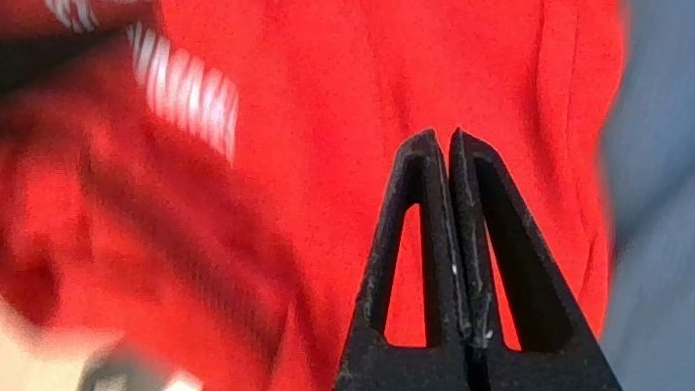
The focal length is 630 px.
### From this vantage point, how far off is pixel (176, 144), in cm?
21.6 cm.

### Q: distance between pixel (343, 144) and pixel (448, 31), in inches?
1.8 in.

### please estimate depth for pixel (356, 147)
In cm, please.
19.0 cm.

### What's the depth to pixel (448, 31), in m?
0.177 m.

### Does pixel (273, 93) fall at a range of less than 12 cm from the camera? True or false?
False.

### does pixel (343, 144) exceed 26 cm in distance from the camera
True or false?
False.

